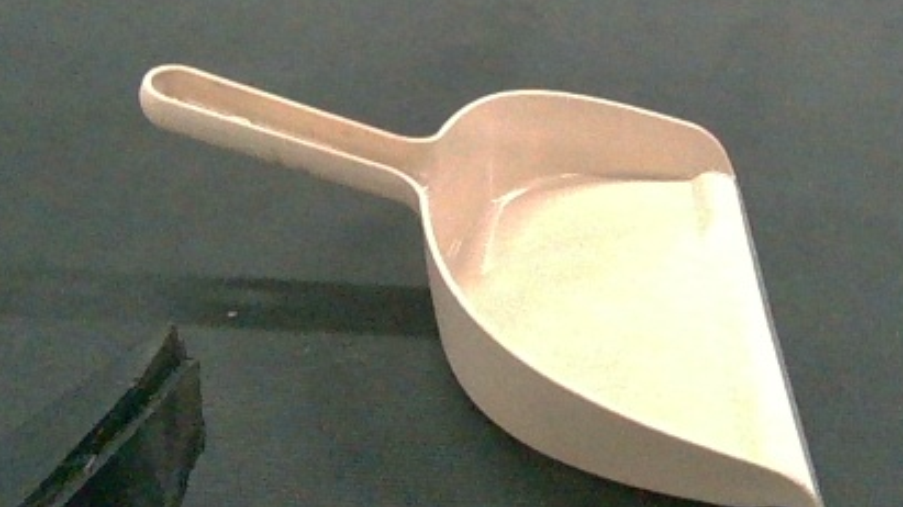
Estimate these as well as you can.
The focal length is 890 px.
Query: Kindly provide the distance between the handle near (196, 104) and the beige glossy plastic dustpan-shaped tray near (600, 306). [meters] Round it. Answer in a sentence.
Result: Between the handle near (196, 104) and the beige glossy plastic dustpan-shaped tray near (600, 306), the distance is 0.21 m.
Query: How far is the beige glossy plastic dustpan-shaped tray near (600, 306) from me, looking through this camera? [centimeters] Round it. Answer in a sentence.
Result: The camera is separated from the beige glossy plastic dustpan-shaped tray near (600, 306) by 42 cm.
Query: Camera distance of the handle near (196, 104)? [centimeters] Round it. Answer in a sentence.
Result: From where the picture was taken, the handle near (196, 104) is about 39 cm away.
